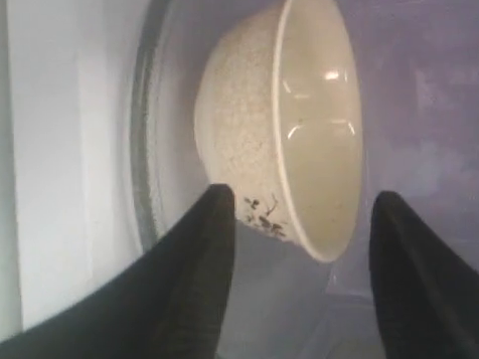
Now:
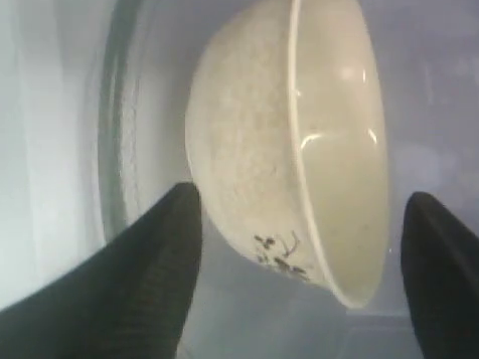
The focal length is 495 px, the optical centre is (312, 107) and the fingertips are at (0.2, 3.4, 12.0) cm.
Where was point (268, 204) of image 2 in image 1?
[255, 173]
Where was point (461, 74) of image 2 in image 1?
[444, 78]
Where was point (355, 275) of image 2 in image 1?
[326, 239]
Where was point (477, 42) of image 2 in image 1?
[458, 50]
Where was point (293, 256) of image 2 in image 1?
[272, 215]
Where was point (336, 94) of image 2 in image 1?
[321, 91]
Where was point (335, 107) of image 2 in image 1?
[320, 102]
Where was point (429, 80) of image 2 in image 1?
[417, 83]
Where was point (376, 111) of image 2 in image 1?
[355, 106]
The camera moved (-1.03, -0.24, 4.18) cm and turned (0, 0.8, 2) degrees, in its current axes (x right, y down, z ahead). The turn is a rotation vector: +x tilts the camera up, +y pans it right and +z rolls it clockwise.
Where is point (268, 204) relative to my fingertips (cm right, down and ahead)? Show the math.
In image 1: (255, 173)
Lens distortion: small
Corrected for the turn = (255, 173) rotated by (0, -0.8, -2) degrees = (250, 175)
Parallax in y = 175 - 204 = -29 px
Pixels from centre = 175 - 107 = 68 px
Depth = (focal length · move down - pixels from centre · move ahead) / parallax = (495 · (-0.24) - 68 · 4.18) / (-29) = (-118.8 - 284.24) / (-29) = -403.04 / (-29) = 13.9 cm
Right of the camera = (x - centre x) · depth / focal length = (268 - 312) · 13.9 / 495 = -1.2 cm
Down from the camera = (y - centre y) · depth / focal length = (204 - 107) · 13.9 / 495 = 2.7 cm
Offset = (right, down, depth) - fingertips = (-1.2, 2.7, 13.9) - (0.2, 3.4, 12.0) = (-1.4, -0.7, 1.9) cm
Between the fingers? no
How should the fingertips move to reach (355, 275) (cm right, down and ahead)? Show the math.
In image 1: (326, 239)
Lens distortion: small
Corrected for the turn = (326, 239) rotated by (0, -0.8, -2) degrees = (324, 239)
Parallax in y = 239 - 275 = -36 px
Pixels from centre = 239 - 107 = 132 px
Depth = (focal length · move down - pixels from centre · move ahead) / parallax = (495 · (-0.24) - 132 · 4.18) / (-36) = (-118.8 - 551.76) / (-36) = -670.56 / (-36) = 18.6 cm
Right of the camera = (x - centre x) · depth / focal length = (355 - 312) · 18.6 / 495 = 1.6 cm
Down from the camera = (y - centre y) · depth / focal length = (275 - 107) · 18.6 / 495 = 6.3 cm
Offset = (right, down, depth) - fingertips = (1.6, 6.3, 18.6) - (0.2, 3.4, 12.0) = (1.4, 2.9, 6.6) cm
Between the fingers? no
